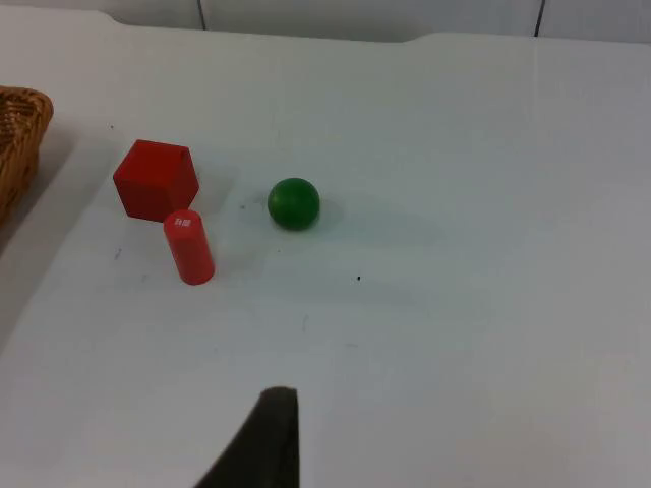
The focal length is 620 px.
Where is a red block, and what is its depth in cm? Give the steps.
Location: (157, 183)
Edges: (114, 174), (198, 188)
Apparent size = sqrt((198 - 114)^2 + (188 - 174)^2) = 85 px
Actual size ≈ 7.5 cm
Depth = focal length * actual size / apparent size = 620 * 7.5 / 85 = 54.7 cm
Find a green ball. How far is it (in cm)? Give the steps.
Location: (292, 202)
Edges: (293, 178), (293, 230)
Apparent size = 230 - 178 = 52 px
Actual size ≈ 4.3 cm
Depth = focal length * actual size / apparent size = 620 * 4.3 / 52 = 51.3 cm
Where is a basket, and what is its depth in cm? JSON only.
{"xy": [25, 109], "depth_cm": 56.1}
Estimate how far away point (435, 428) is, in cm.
41.0
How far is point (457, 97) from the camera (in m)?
0.65
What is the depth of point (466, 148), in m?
0.60
